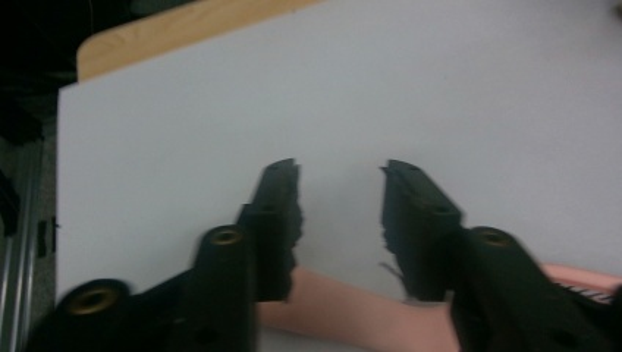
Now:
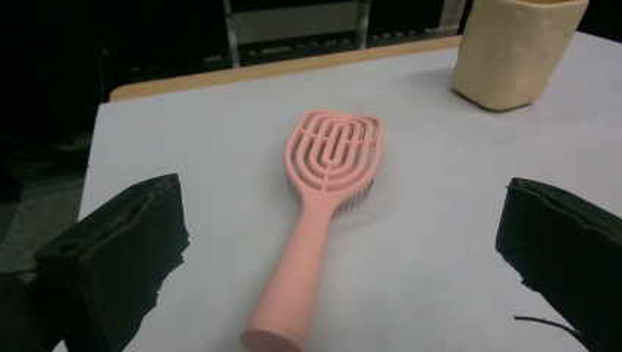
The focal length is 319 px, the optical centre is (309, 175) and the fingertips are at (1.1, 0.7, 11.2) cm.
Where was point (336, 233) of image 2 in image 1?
out of view
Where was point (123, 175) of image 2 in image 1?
[109, 244]
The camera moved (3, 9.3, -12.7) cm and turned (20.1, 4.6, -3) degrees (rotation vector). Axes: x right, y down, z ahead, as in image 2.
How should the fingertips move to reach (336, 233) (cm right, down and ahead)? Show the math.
Same point in image 1: out of view, so can't triangulate
Depth by eye ≈ 22.6 cm
Right of the camera = (x − centre x) × depth ÷ focal length = (336 − 309) × 22.6 ÷ 319 = 1.9 cm
Down from the camera = (y − centre y) × depth ÷ focal length = (233 − 175) × 22.6 ÷ 319 = 4.1 cm
Offset = (right, down, depth) − fingertips = (1.9, 4.1, 22.6) − (1.1, 0.7, 11.2) = (0.8, 3.4, 11.4) cm
If I closed now, would that point be between the fingertips? no
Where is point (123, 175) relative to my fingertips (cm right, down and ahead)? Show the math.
Same point in image 1: (109, 244)
Lens distortion: small
Without the rotation = (109, 244) rotated by (-20.1, -4.6, 3) degrees = (28, 371)
Parallax in y = 371 − 175 = 196 px
Pixels from centre = 371 − 175 = 196 px
Depth = (focal length × move down − pixels from centre × move ahead) ÷ parallax = (319 × 9.3 − 196 × (-12.7)) ÷ 196 = (2966.7 − (-2489.2)) ÷ 196 = 5455.9 ÷ 196 = 27.8 cm
Right of the camera ≈ -16.3 cm
Down from the camera ≈ -0.1 cm
Offset = (right, down, depth) − fingertips = (-16.3, -0.1, 27.8) − (1.1, 0.7, 11.2) = (-17.4, -0.8, 16.6) cm
If I closed now, would that point be between the fingertips? no
